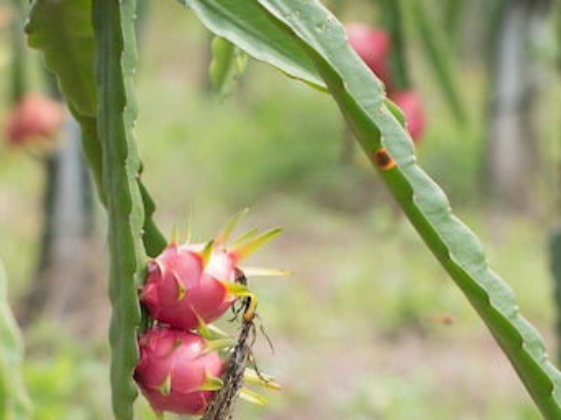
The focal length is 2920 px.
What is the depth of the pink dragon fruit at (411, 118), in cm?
443.1
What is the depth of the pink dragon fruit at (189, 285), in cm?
215.1
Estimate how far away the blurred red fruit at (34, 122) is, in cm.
696.8
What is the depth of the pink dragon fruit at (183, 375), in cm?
214.3
